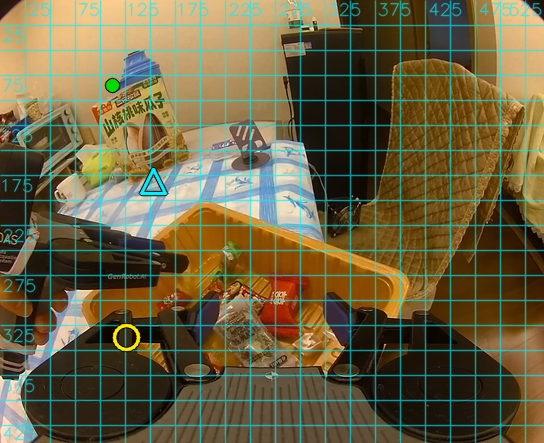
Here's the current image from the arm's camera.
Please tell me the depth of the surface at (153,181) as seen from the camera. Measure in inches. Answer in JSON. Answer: {"estimate_in": 22.9}
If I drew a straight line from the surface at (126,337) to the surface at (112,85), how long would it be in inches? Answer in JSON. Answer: {"estimate_in": 59.7}
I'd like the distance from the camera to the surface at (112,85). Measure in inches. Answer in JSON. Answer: {"estimate_in": 39.9}
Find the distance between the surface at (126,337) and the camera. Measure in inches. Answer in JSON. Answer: {"estimate_in": 2.6}
